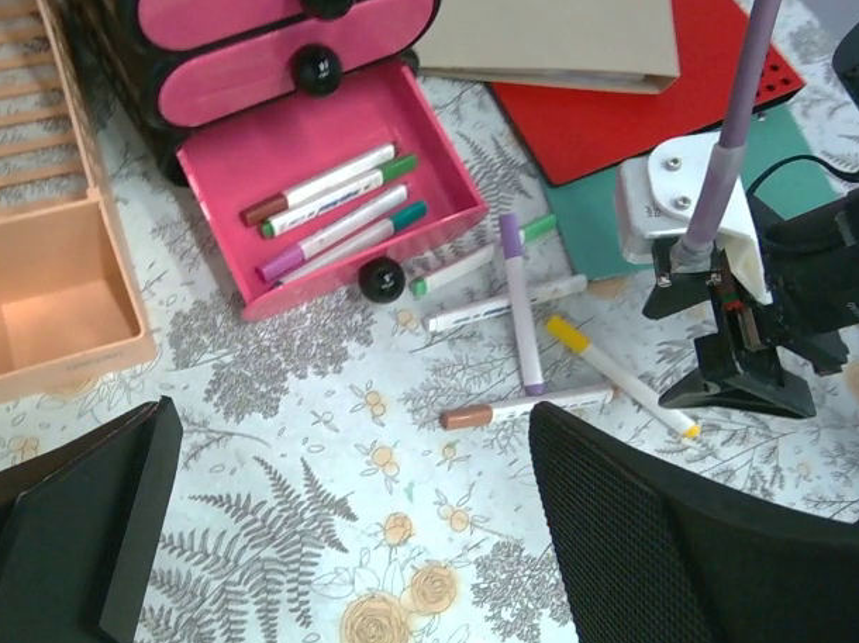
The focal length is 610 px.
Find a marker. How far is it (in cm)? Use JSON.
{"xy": [565, 332], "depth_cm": 41.3}
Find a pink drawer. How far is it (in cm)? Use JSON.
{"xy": [249, 155], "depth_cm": 41.5}
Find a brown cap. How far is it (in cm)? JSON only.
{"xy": [469, 417], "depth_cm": 38.3}
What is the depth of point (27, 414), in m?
0.352
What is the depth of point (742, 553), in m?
0.065
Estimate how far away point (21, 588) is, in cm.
8.1
